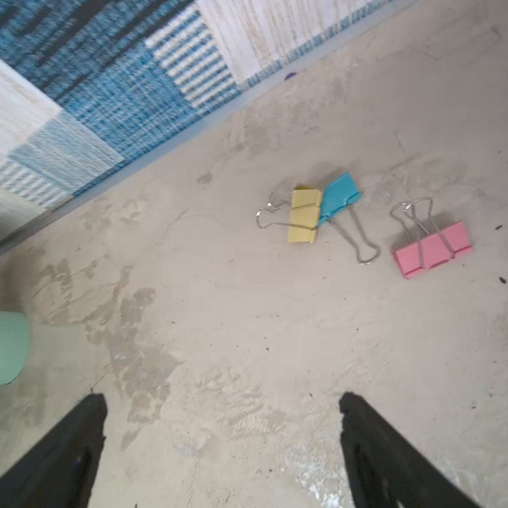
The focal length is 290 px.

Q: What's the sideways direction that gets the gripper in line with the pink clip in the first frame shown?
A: Right
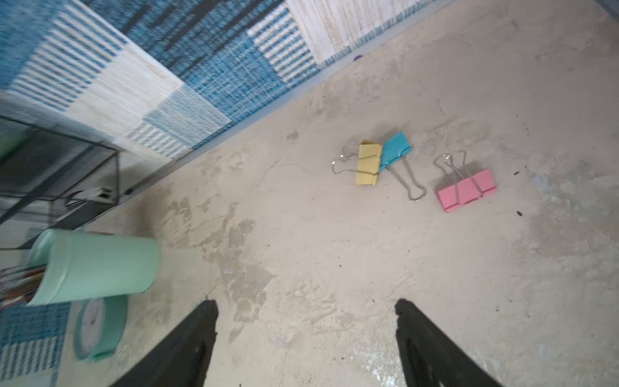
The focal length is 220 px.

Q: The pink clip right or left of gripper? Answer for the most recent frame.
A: Right
